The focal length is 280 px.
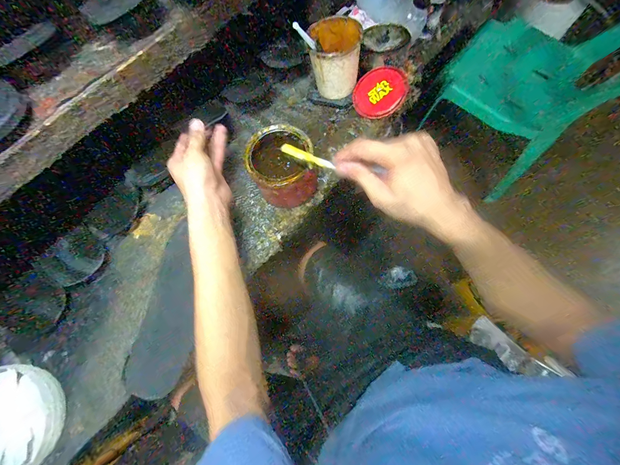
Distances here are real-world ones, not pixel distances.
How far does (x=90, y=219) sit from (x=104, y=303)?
0.14 m

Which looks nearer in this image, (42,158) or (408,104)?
(42,158)

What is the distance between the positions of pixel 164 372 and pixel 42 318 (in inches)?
8.06

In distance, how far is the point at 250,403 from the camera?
302 mm

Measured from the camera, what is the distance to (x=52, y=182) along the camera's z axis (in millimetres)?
437

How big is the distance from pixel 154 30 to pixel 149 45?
25 millimetres

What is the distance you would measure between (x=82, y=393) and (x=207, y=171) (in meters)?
0.40

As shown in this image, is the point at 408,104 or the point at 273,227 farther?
the point at 408,104

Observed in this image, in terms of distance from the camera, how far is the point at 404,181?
0.943ft

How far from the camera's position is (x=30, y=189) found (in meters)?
0.42

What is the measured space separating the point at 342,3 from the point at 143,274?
73.8 centimetres

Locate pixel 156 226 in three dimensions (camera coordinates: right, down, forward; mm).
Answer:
(-274, -12, 505)

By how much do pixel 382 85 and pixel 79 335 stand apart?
66.5cm

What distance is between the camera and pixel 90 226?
1.537ft

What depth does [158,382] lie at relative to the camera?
448 millimetres

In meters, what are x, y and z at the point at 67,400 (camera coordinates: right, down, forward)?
(-0.366, 0.255, 0.428)

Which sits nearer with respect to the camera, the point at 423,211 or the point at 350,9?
the point at 423,211

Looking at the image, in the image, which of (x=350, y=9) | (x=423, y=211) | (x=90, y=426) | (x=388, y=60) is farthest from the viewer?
(x=350, y=9)

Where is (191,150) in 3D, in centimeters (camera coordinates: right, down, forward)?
(-15.6, -10.9, 37.3)

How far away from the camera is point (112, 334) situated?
1.493 ft

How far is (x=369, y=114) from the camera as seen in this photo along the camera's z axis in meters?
0.53

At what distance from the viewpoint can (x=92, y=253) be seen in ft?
1.55

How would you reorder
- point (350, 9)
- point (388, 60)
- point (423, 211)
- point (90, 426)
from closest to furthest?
point (423, 211)
point (90, 426)
point (388, 60)
point (350, 9)
